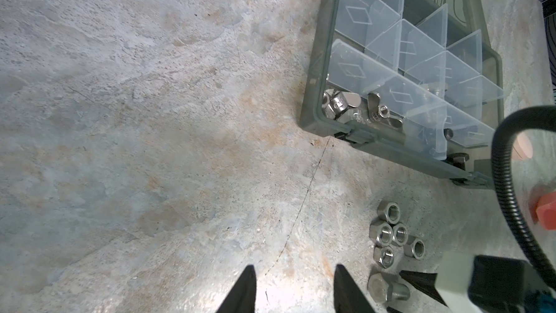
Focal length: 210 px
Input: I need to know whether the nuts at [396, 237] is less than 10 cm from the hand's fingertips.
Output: No
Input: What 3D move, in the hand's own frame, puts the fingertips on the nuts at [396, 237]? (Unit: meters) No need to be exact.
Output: 0.12 m right, then 0.11 m down, then 0.12 m forward
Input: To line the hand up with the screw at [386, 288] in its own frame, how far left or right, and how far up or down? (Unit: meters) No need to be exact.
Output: 0.10 m right, then 0.13 m down
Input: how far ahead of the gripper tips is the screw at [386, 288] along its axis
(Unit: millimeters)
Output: About 73 mm
